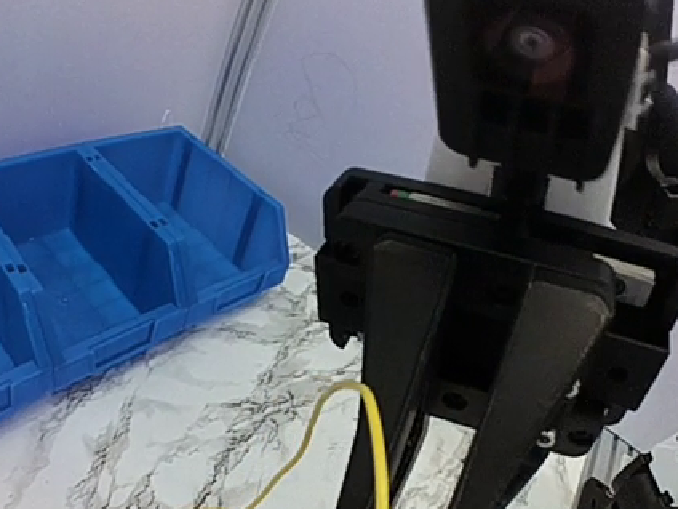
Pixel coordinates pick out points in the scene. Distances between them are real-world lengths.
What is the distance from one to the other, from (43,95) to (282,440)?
0.46m

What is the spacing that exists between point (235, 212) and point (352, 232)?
526mm

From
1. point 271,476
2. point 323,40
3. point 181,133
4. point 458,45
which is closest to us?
point 458,45

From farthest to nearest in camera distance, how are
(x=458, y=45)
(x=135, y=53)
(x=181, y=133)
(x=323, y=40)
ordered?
(x=323, y=40) → (x=181, y=133) → (x=135, y=53) → (x=458, y=45)

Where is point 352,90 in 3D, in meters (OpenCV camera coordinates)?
(0.017, -0.225, 0.718)

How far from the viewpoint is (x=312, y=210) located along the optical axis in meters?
0.82

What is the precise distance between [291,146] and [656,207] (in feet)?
2.18

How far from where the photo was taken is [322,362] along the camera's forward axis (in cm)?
59.6

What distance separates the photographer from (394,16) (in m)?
0.65

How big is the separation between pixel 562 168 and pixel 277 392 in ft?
1.57

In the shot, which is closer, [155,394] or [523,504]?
[155,394]

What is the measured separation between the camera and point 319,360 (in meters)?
0.59

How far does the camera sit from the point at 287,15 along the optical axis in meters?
0.73

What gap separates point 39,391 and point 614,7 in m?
0.47

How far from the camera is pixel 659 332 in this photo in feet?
0.41

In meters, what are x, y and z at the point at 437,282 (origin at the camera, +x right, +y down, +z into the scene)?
(0.022, 0.006, 0.119)

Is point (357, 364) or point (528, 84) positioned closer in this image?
point (528, 84)

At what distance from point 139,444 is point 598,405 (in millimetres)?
408

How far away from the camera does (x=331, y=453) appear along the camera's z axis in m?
0.50

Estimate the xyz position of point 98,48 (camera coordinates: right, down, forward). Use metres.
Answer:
(-0.284, -0.243, 0.565)

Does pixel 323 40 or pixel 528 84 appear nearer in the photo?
pixel 528 84

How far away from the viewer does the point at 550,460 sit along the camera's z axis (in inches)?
23.12

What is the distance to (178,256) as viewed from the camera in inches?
19.54
